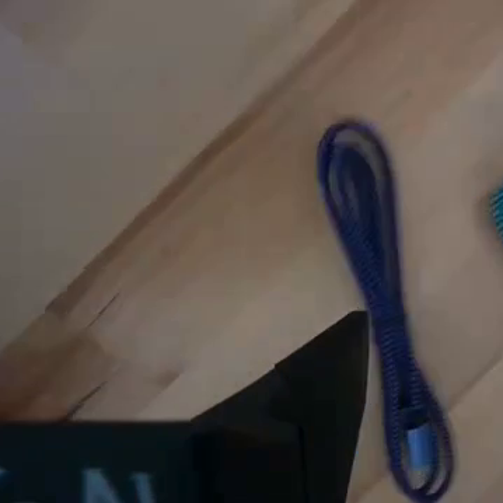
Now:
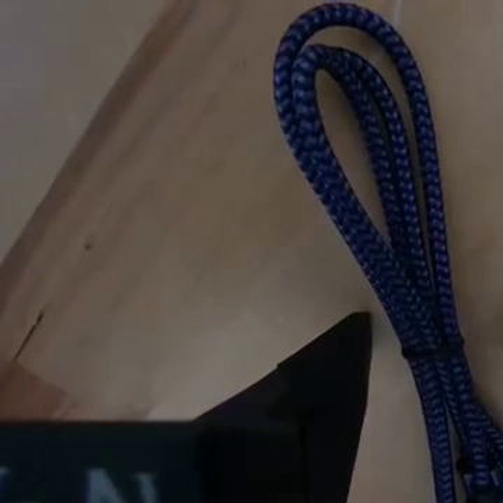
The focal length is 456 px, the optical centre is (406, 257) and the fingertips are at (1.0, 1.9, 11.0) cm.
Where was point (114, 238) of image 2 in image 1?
[181, 249]
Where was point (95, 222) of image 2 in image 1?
[168, 238]
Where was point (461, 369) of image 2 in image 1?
[405, 337]
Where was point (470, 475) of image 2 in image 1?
[407, 408]
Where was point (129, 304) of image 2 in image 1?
[181, 293]
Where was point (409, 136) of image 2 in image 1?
[384, 201]
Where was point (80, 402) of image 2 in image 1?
[128, 366]
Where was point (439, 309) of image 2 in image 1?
[395, 297]
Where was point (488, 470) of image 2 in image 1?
[419, 404]
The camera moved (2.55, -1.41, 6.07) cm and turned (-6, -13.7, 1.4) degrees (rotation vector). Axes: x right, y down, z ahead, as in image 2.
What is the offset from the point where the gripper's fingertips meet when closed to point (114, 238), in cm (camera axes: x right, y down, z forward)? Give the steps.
In image 1: (181, 249)
Lens distortion: small
Corrected for the turn = (181, 249) rotated by (6, 13.7, -1.4) degrees = (303, 207)
Disparity in x = 303 - 114 = 189 px
Pixels from centre = 303 - 406 = -103 px
Depth = (focal length · move right - pixels from centre · move ahead) / disparity = (456 · 2.55 - (-103) · 6.07) / 189 = (1162.8 - (-625.21)) / 189 = 1788.01 / 189 = 9.5 cm
Right of the camera = (x - centre x) · depth / focal length = (114 - 406) · 9.5 / 456 = -6.1 cm
Down from the camera = (y - centre y) · depth / focal length = (238 - 257) · 9.5 / 456 = -0.4 cm
Offset = (right, down, depth) - fingertips = (-6.1, -0.4, 9.5) - (1.0, 1.9, 11.0) = (-7.1, -2.3, -1.5) cm
Between the fingers? no
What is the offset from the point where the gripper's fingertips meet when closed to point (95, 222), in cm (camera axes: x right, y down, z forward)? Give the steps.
In image 1: (168, 238)
Lens distortion: small
Corrected for the turn = (168, 238) rotated by (6, 13.7, -1.4) degrees = (291, 197)
Disparity in x = 291 - 95 = 196 px
Pixels from centre = 291 - 406 = -115 px
Depth = (focal length · move right - pixels from centre · move ahead) / disparity = (456 · 2.55 - (-115) · 6.07) / 196 = (1162.8 - (-698.05)) / 196 = 1860.85 / 196 = 9.5 cm
Right of the camera = (x - centre x) · depth / focal length = (95 - 406) · 9.5 / 456 = -6.5 cm
Down from the camera = (y - centre y) · depth / focal length = (222 - 257) · 9.5 / 456 = -0.7 cm
Offset = (right, down, depth) - fingertips = (-6.5, -0.7, 9.5) - (1.0, 1.9, 11.0) = (-7.5, -2.6, -1.5) cm
Between the fingers? no
